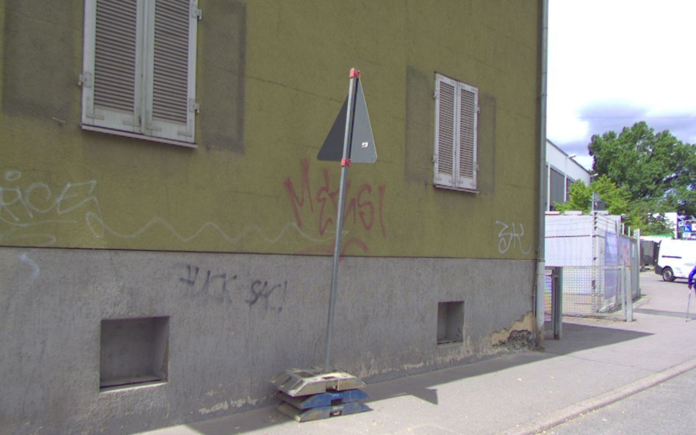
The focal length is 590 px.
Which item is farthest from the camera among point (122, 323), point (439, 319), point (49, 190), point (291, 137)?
point (439, 319)

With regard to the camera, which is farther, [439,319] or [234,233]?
[439,319]

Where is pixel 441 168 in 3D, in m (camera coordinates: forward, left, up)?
(7.45, -1.11, 0.56)

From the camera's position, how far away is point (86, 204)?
4074mm

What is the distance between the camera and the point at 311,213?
578cm

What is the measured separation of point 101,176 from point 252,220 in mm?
1457

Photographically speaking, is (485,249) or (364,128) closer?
(364,128)

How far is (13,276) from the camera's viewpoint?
3.68 metres

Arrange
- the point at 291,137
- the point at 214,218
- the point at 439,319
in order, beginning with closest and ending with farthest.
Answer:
the point at 214,218, the point at 291,137, the point at 439,319

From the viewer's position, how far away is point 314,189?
5.82m

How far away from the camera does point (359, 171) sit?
6.33 metres

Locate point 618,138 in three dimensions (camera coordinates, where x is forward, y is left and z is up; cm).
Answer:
(7974, -3331, 936)

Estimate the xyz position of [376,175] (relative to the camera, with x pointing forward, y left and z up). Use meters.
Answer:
(6.54, -0.29, 0.44)

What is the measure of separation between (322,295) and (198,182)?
5.77 feet

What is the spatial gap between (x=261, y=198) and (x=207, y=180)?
1.94ft

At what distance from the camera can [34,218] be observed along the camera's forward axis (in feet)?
12.5

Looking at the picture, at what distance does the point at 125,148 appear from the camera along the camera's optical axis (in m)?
4.32

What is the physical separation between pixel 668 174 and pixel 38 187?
271 ft

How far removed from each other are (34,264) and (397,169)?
413 cm

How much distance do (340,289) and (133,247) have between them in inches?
92.5

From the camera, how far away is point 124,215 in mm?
4284

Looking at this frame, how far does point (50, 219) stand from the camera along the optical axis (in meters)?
3.87
